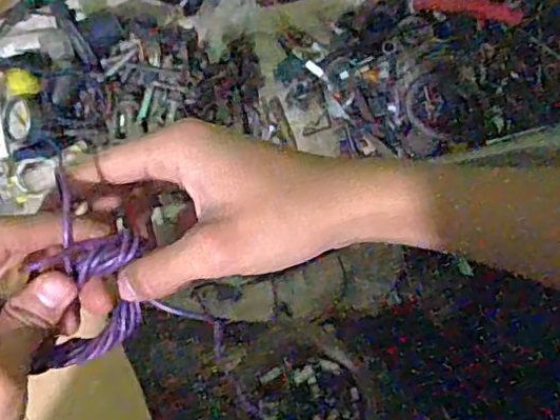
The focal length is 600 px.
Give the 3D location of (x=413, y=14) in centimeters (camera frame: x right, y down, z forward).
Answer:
(17.1, -25.0, 74.3)

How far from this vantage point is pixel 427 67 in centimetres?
72.3

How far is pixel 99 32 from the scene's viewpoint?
812 millimetres

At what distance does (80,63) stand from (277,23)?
0.270 m

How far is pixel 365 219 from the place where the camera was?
0.266 metres

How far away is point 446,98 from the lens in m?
0.716

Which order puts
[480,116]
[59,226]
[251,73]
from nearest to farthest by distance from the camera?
[59,226] < [480,116] < [251,73]

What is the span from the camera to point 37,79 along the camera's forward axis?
2.559 feet

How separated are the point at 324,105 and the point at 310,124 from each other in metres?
0.033

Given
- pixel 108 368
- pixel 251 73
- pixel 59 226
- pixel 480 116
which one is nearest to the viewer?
pixel 59 226

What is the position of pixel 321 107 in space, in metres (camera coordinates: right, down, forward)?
(0.055, -0.133, 0.764)

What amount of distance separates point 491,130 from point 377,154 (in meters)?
0.140

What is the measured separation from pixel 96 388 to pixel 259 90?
1.321ft

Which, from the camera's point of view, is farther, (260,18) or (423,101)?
(260,18)

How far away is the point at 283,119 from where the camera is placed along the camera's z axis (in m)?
0.755

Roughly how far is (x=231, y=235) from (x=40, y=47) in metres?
0.682

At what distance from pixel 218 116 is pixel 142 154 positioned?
49.3 centimetres

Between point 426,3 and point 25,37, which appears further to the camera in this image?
point 25,37

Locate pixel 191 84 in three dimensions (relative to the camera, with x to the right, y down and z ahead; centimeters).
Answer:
(-11.4, -16.4, 77.5)

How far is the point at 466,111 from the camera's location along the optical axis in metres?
0.709

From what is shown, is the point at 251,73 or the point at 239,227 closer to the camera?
the point at 239,227

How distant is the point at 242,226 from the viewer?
0.252 meters

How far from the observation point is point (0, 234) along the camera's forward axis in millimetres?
241
